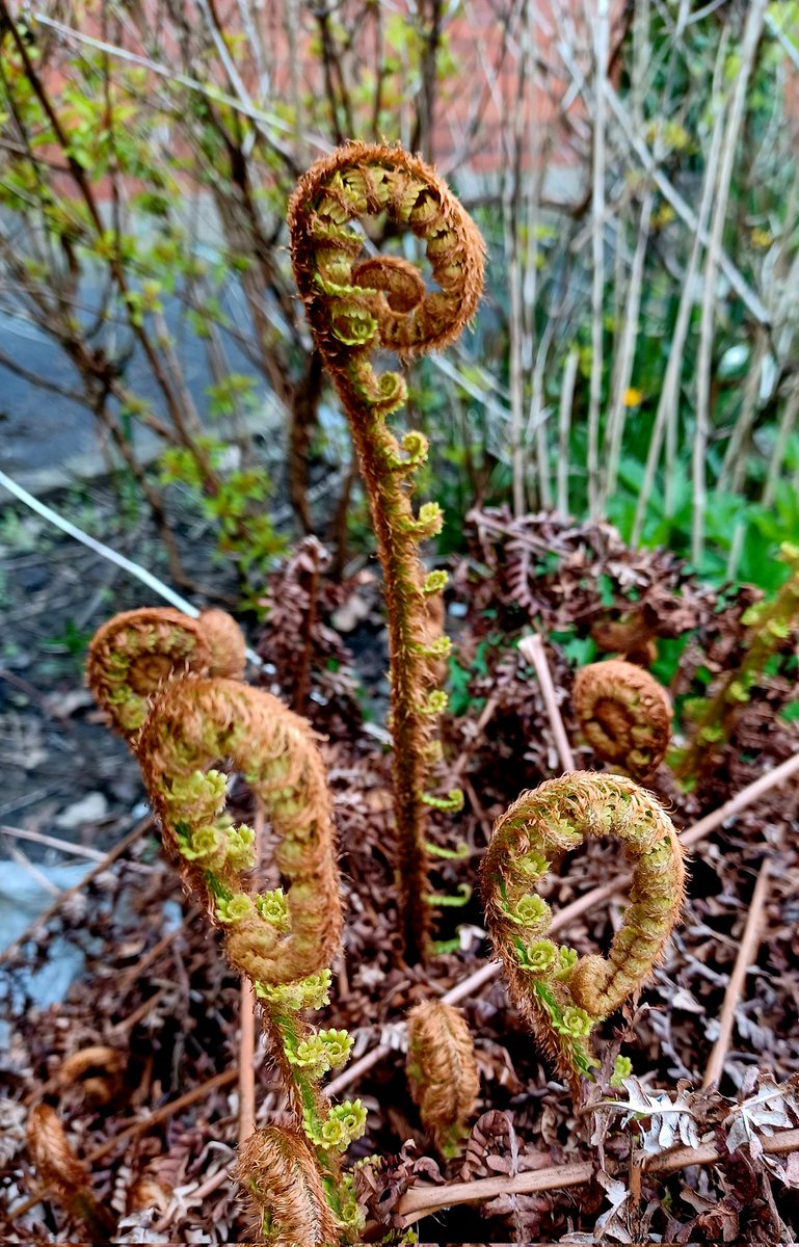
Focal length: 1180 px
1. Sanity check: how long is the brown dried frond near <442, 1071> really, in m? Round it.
0.04 metres.
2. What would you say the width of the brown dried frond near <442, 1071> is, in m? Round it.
0.02 metres.
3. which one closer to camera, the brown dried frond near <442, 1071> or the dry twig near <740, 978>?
The brown dried frond.
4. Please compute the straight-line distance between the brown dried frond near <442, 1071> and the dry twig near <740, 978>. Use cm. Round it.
11 centimetres.
